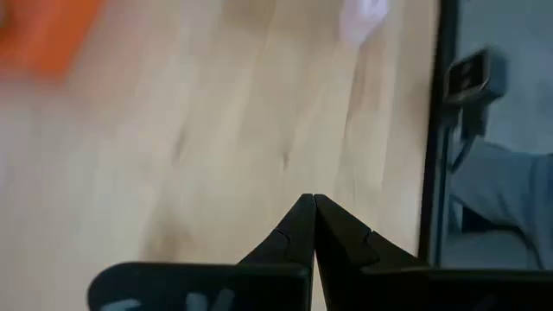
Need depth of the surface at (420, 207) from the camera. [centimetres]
27.1 centimetres
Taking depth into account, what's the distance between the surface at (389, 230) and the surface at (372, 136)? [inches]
3.5 inches
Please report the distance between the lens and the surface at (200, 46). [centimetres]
24.4 centimetres
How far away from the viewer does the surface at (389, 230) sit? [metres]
0.257 metres
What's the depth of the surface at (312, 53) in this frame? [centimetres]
27.3 centimetres
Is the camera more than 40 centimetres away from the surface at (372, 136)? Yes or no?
No
